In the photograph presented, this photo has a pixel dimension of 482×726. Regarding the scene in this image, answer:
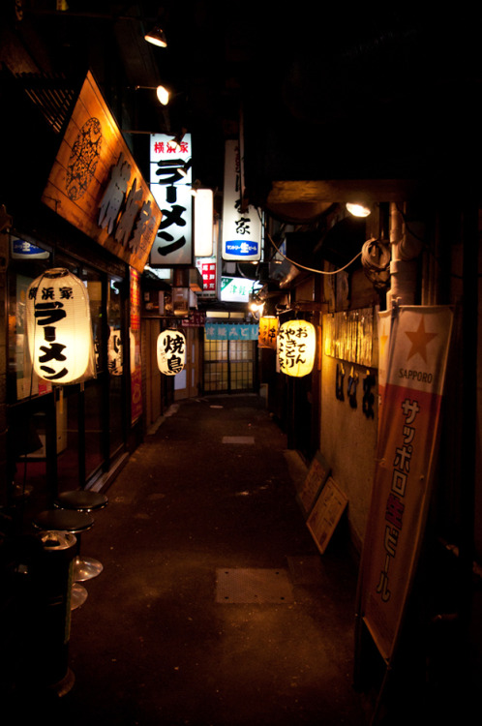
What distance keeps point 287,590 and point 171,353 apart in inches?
374

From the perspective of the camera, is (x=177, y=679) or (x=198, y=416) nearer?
(x=177, y=679)

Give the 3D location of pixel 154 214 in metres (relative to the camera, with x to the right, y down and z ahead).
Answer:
(-2.41, -4.13, 11.53)

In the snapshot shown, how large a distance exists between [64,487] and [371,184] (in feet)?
30.2

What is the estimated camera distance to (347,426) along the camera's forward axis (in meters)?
7.84

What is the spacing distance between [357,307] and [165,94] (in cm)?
593

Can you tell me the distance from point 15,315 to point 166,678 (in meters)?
5.53

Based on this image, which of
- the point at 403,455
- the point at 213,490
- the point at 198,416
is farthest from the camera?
the point at 198,416

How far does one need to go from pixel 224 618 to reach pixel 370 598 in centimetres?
263

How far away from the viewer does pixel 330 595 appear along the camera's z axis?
638 centimetres

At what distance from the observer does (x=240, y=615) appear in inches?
233

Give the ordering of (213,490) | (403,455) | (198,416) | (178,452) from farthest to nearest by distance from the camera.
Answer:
(198,416), (178,452), (213,490), (403,455)

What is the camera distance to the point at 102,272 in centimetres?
1020

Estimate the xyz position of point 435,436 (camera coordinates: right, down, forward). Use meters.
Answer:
(1.57, 0.59, 3.35)

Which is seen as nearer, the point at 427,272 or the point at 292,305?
the point at 427,272

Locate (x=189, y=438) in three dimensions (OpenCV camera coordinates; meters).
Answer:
(-2.04, 2.96, 16.36)

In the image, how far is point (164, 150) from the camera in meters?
12.6

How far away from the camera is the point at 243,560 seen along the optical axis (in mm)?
7363

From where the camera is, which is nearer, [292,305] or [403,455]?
[403,455]

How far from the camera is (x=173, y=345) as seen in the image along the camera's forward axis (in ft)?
47.7

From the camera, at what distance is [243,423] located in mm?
19141

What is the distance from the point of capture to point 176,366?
14.7 meters

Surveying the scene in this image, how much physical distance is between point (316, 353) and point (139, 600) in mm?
6733
